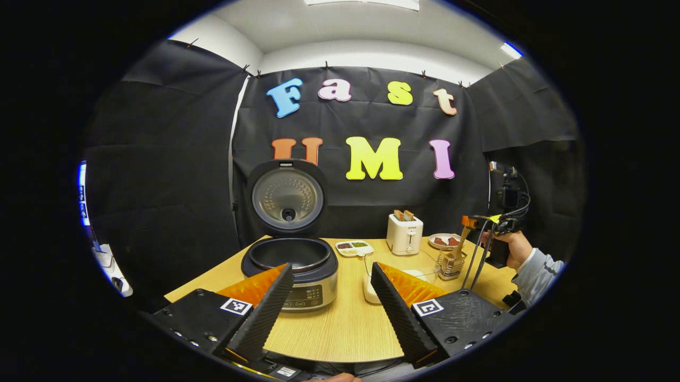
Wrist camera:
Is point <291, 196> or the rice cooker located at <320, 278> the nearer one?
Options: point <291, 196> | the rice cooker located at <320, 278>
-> the rice cooker located at <320, 278>
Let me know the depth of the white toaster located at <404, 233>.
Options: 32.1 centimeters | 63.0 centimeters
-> 63.0 centimeters
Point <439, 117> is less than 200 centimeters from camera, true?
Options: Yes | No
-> Yes
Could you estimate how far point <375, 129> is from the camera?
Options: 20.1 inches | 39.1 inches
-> 39.1 inches
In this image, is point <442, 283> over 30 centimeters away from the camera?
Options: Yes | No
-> Yes
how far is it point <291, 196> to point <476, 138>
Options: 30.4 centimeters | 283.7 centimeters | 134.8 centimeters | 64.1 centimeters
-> 134.8 centimeters
